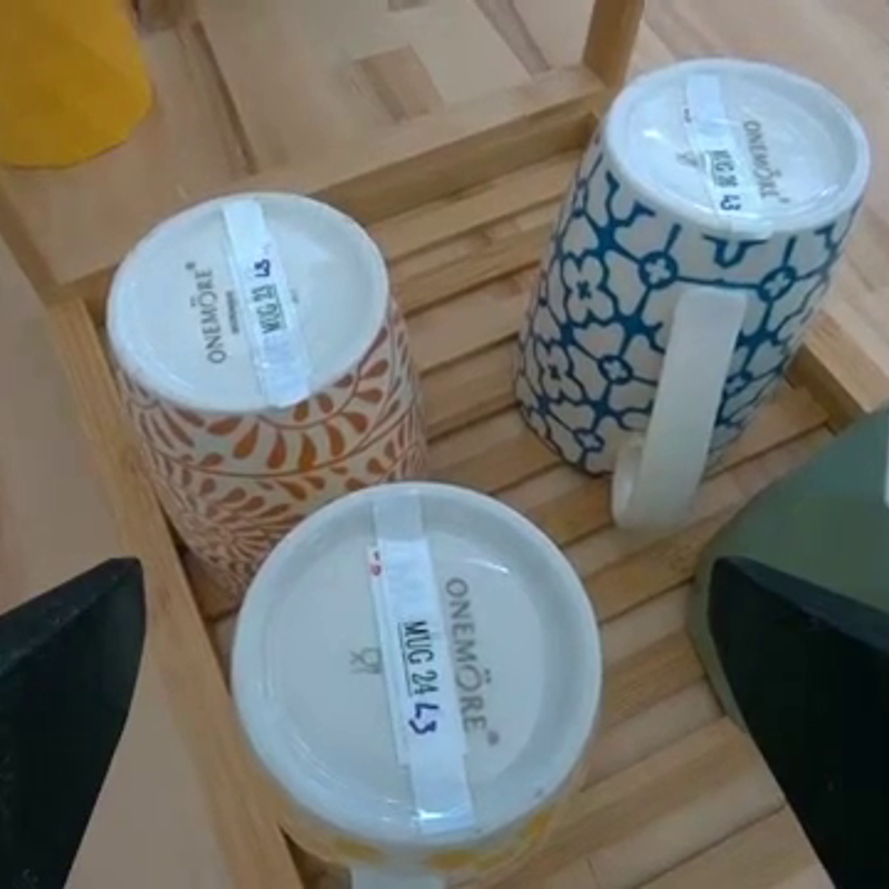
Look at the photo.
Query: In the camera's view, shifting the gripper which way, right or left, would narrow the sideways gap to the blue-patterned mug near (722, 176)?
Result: Right.
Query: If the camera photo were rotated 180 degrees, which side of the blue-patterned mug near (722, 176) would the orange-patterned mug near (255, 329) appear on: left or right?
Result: Right.
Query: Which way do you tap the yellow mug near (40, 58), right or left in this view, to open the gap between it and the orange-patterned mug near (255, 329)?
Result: Left.
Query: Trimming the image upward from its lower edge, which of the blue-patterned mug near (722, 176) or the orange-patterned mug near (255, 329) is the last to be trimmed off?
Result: The blue-patterned mug.
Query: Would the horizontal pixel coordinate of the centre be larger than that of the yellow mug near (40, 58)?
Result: Yes.
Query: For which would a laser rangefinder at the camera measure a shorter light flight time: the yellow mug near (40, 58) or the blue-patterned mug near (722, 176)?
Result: The blue-patterned mug.
